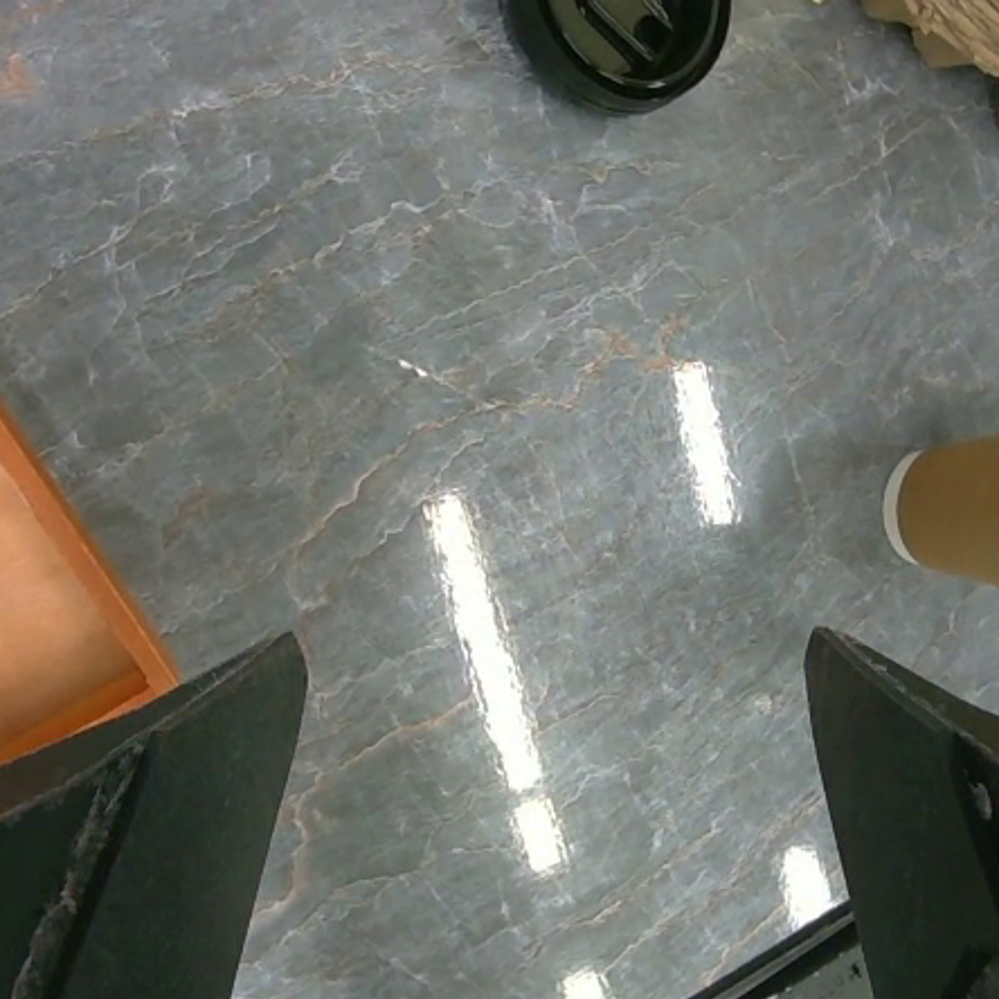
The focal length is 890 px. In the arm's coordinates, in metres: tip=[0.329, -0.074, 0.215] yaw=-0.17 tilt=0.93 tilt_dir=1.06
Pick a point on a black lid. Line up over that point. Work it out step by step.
Black lid: pixel (617, 55)
Spot straight below the gripper: (335, 579)
Gap right in the image: about 0.110 m
Gap up in the image: about 0.211 m
Image right, in the arm's axes = (cos(yaw), sin(yaw)) = (cos(-0.17), sin(-0.17)) = (0.986, -0.169)
Image up, in the arm's axes = (-sin(yaw), cos(yaw)) = (0.169, 0.986)
Move = gap right * image right + gap up * image up = 0.110 * (0.986, -0.169) + 0.211 * (0.169, 0.986) = (0.144, 0.189) m
New position = tip + move = (0.329, -0.074) + (0.144, 0.189) = (0.473, 0.115) m
Length of the move = sqrt(0.144^2 + 0.189^2) = 0.238 m
Lined up before the move (within 0.02 m)? 0.238 >= 0.02, so no
